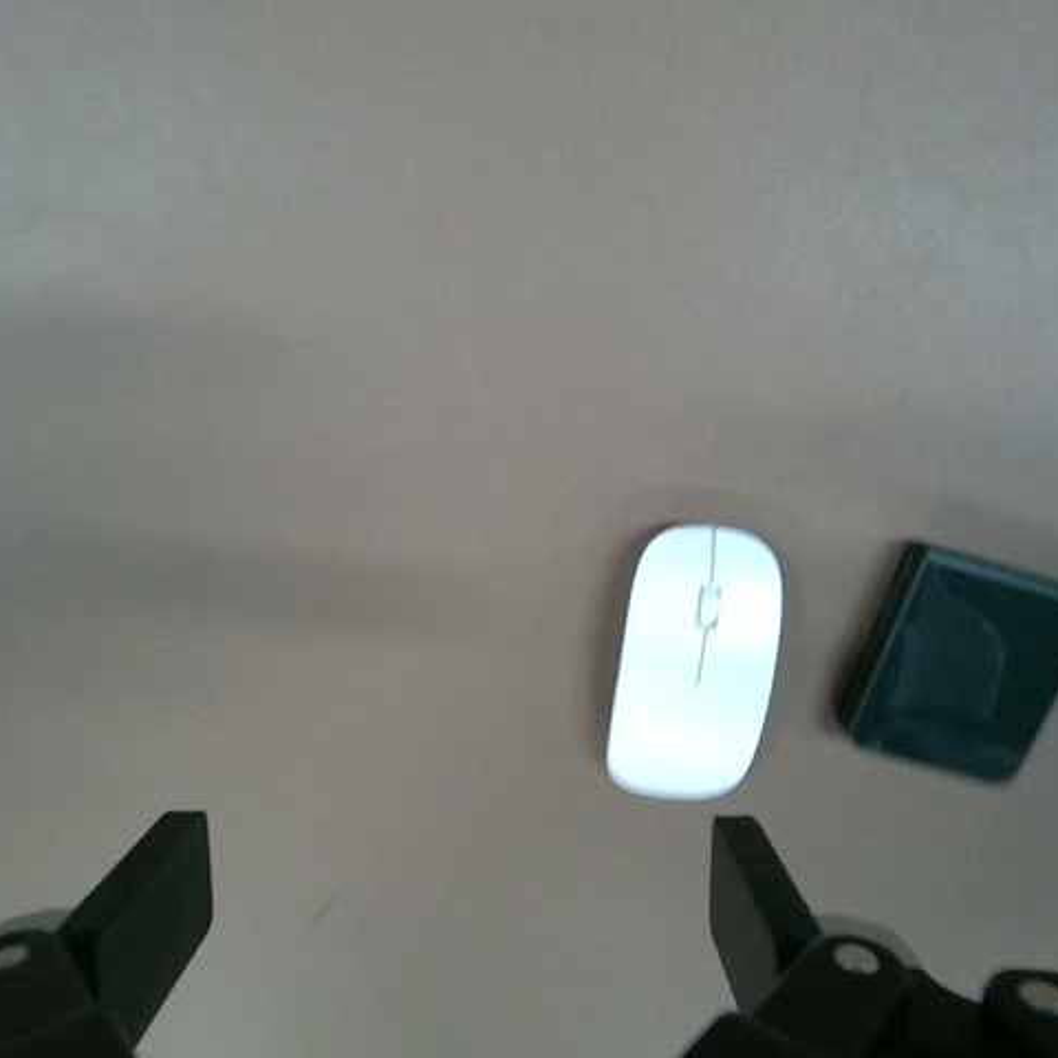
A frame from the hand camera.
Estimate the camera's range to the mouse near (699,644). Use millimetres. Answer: About 306 mm
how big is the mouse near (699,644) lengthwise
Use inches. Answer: About 4.3 in
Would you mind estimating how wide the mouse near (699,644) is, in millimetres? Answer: About 56 mm
